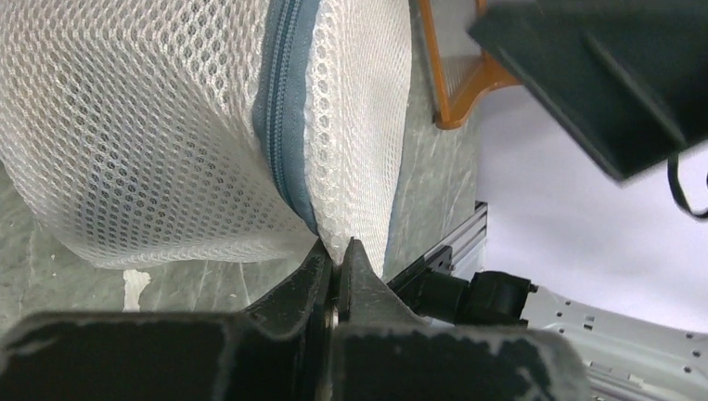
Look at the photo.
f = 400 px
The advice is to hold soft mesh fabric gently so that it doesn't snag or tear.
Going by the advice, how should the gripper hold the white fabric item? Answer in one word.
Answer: Gently
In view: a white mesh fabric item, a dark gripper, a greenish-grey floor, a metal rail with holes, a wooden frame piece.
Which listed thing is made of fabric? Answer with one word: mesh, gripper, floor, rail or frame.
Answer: Mesh
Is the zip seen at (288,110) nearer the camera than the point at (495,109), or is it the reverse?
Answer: The zip seen at (288,110)
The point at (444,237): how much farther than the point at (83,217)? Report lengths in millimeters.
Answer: Roughly 486 millimeters
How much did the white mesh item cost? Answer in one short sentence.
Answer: The photo can't tell us what it cost.
